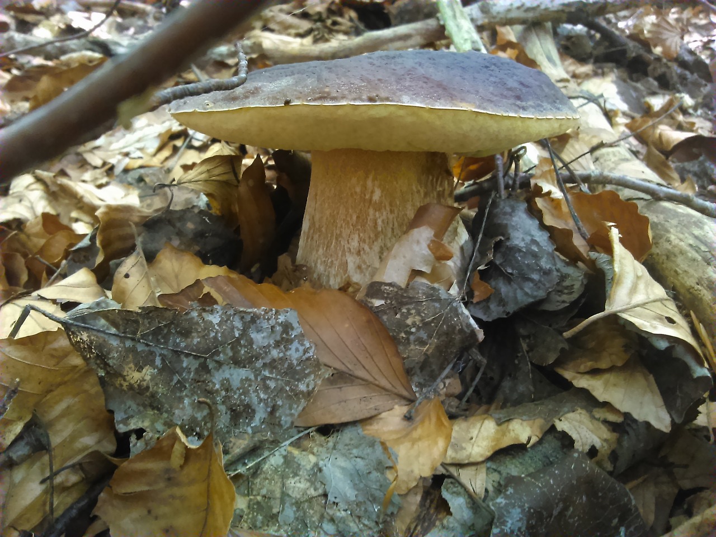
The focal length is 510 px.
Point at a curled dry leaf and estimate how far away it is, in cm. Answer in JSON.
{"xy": [335, 349], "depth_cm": 16.1}
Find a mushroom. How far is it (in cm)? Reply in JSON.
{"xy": [378, 136], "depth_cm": 16.4}
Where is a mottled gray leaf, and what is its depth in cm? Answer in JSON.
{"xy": [198, 368], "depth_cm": 14.5}
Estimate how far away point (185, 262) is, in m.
0.202
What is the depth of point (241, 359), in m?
0.147
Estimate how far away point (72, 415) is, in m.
0.144
